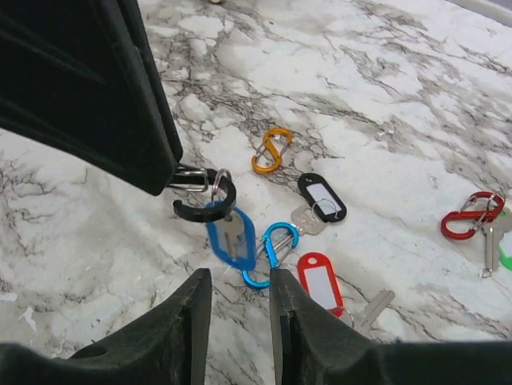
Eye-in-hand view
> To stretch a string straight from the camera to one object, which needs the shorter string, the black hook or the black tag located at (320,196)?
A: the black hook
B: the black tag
A
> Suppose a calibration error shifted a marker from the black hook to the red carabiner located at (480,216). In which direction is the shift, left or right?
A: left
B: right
B
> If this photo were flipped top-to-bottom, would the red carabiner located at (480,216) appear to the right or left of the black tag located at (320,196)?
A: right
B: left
A
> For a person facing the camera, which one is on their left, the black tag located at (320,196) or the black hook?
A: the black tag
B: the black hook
A
